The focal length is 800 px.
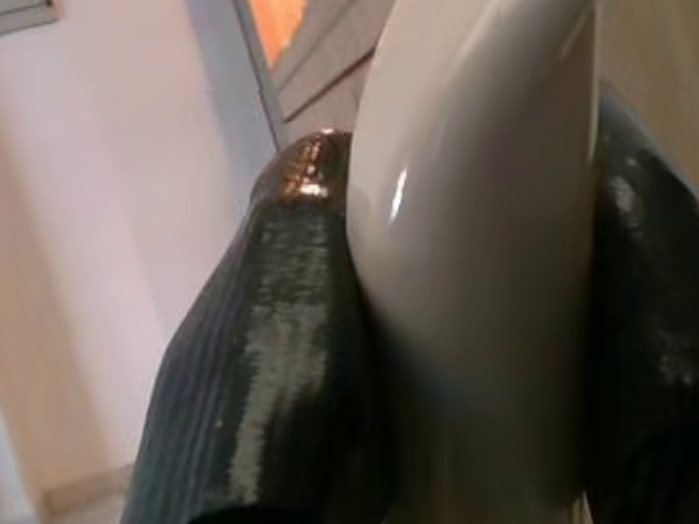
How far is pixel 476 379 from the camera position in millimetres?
66

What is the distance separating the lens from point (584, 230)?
0.205 feet

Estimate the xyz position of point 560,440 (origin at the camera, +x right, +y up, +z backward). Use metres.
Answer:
(0.018, -0.015, -0.071)

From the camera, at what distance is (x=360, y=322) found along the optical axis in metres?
0.065

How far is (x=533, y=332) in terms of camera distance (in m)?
0.064

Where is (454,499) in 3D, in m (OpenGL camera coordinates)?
(0.009, -0.021, -0.073)

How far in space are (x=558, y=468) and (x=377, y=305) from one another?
0.076ft

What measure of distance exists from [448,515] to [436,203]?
1.24 inches

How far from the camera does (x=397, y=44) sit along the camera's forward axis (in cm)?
6.3

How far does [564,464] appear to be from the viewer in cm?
7.2

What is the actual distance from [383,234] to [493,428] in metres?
0.020

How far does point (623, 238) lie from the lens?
0.213ft

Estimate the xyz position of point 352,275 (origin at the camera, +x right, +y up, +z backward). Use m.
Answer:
(0.000, -0.001, -0.067)

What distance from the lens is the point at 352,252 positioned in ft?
0.219

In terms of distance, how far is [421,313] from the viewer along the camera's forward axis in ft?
0.209
